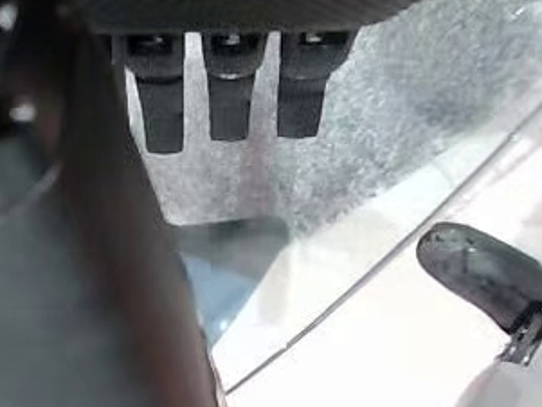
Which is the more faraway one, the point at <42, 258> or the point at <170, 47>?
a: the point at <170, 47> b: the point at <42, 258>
a
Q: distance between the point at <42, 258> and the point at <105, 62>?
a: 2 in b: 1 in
b
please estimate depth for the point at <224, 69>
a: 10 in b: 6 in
b
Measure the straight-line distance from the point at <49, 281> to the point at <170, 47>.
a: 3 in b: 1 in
a
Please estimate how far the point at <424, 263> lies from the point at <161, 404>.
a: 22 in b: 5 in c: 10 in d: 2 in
a
